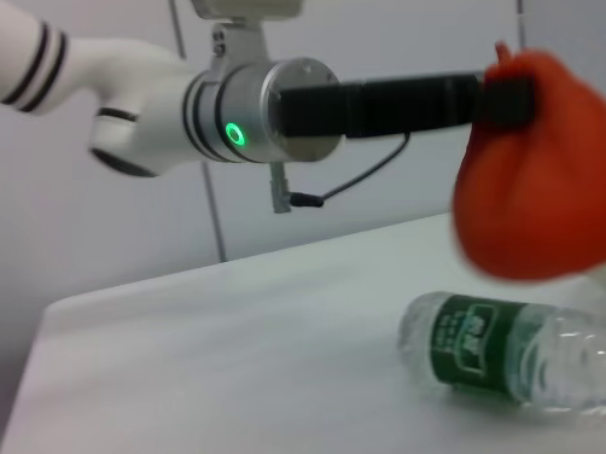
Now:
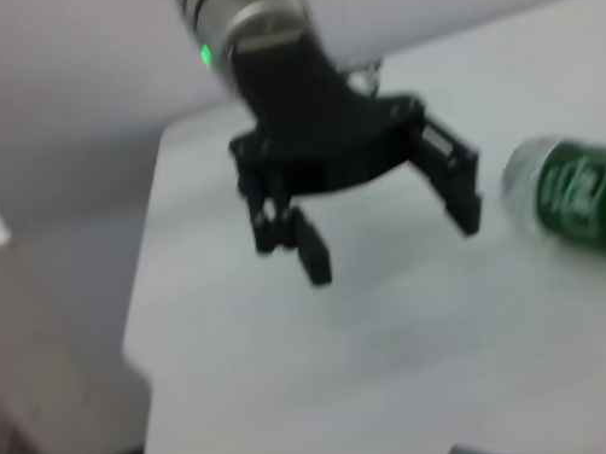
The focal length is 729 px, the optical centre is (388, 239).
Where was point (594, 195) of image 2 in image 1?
[482, 337]
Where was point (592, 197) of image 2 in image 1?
[480, 339]
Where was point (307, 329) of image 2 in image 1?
out of view
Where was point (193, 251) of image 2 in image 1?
[79, 409]
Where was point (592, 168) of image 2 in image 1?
[479, 315]
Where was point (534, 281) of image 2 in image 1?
[429, 422]
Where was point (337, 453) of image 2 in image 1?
out of view
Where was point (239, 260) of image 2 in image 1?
[130, 414]
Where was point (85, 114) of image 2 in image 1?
out of view
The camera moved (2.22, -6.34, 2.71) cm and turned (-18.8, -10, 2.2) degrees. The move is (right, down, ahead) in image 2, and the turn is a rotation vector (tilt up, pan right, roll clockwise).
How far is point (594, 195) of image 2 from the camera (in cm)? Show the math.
In image 1: (482, 337)
Lens distortion: small
Without the rotation = (482, 337) rotated by (18.8, 10, -2.2) degrees = (618, 87)
Parallax in y = 87 - 195 = -108 px
Pixels from centre = 87 - 239 = -152 px
Depth = (focal length * move down - pixels from centre * move ahead) / parallax = (729 * (-6.34) - (-152) * 2.71) / (-108) = (-4621.86 - (-411.92)) / (-108) = -4209.94 / (-108) = 39.0 cm
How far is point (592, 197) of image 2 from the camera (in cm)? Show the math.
In image 1: (480, 339)
Lens distortion: small
Without the rotation = (480, 339) rotated by (18.8, 10, -2.2) degrees = (616, 90)
Parallax in y = 90 - 197 = -107 px
Pixels from centre = 90 - 239 = -149 px
Depth = (focal length * move down - pixels from centre * move ahead) / parallax = (729 * (-6.34) - (-149) * 2.71) / (-107) = (-4621.86 - (-403.79)) / (-107) = -4218.07 / (-107) = 39.4 cm
